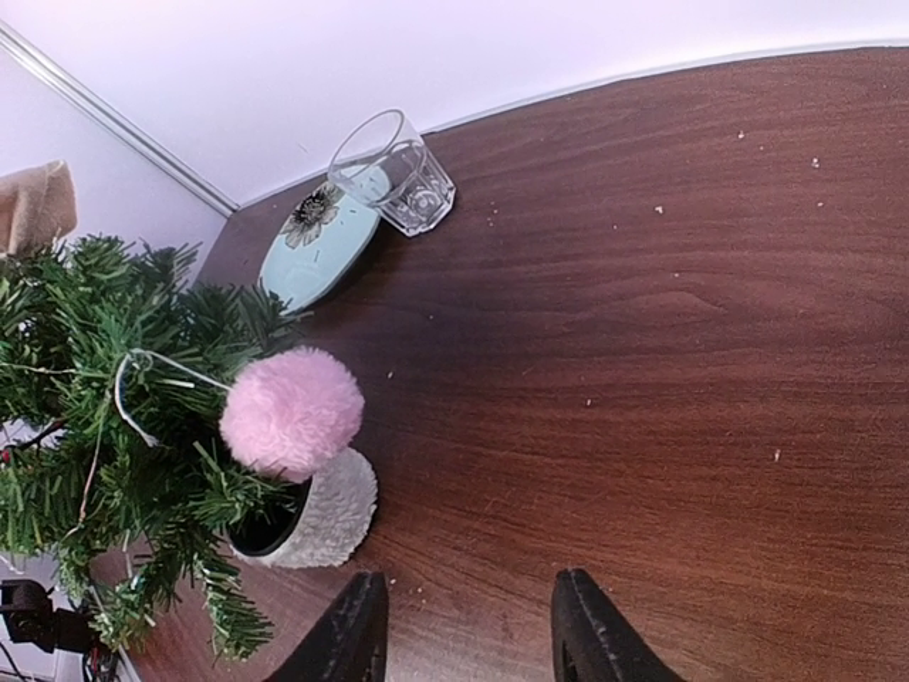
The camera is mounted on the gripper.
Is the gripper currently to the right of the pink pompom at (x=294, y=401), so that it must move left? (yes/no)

Yes.

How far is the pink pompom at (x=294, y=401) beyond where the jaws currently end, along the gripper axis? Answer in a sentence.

The forward distance from the fingertips along the gripper's axis to the pink pompom at (x=294, y=401) is 0.083 m.

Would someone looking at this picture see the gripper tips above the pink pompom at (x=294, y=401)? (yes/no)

No.

